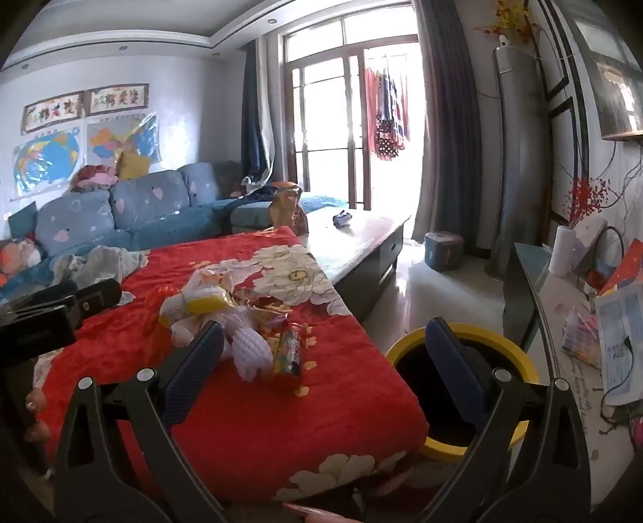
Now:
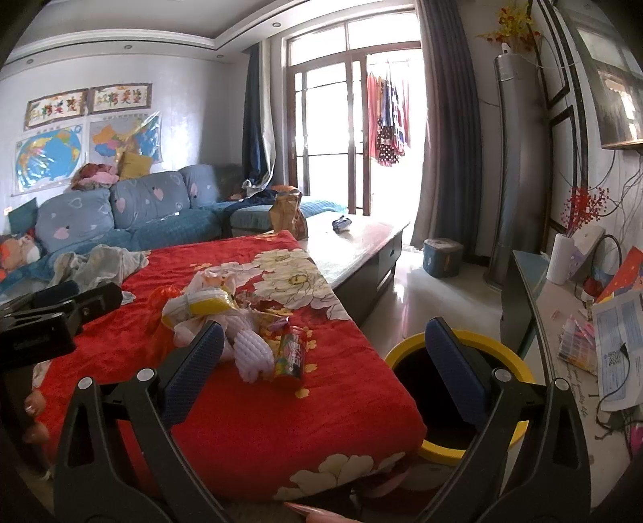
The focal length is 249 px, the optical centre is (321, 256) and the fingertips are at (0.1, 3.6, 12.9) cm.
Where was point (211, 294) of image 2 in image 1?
[208, 292]
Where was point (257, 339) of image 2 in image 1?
[255, 337]
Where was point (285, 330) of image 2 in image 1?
[284, 327]
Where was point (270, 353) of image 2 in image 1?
[268, 351]
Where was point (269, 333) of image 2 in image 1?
[268, 330]
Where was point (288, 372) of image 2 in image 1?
[287, 370]
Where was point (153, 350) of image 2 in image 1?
[151, 350]
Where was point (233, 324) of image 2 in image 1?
[231, 321]
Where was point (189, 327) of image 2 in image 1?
[187, 326]
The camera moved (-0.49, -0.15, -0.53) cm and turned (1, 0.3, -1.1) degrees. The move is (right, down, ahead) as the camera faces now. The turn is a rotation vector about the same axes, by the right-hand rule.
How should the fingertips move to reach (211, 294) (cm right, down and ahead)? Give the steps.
In image 1: (208, 292)
Lens distortion: small
Without the rotation = (208, 292) rotated by (-1, -0.3, 1.1) degrees = (205, 294)
Shift in x = 205 - 211 = -6 px, too small to triangulate
Depth by eye ≈ 29.2 cm
Right of the camera ≈ -14.0 cm
Down from the camera ≈ 4.8 cm
From the fingertips = (right, down, depth) - fingertips = (-14.0, 4.8, 29.2) - (0.1, 3.6, 12.9) = (-14.1, 1.2, 16.3) cm
Would closing now pinch that exact spot? no
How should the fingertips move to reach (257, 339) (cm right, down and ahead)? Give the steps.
In image 1: (255, 337)
Lens distortion: small
Without the rotation = (255, 337) rotated by (-1, -0.3, 1.1) degrees = (252, 341)
Shift in x = 252 - 257 = -5 px, too small to triangulate
Depth by eye ≈ 27.9 cm
Right of the camera ≈ -7.7 cm
Down from the camera ≈ 10.0 cm
From the fingertips = (right, down, depth) - fingertips = (-7.7, 10.0, 27.9) - (0.1, 3.6, 12.9) = (-7.8, 6.4, 15.0) cm
Would closing now pinch that exact spot? no
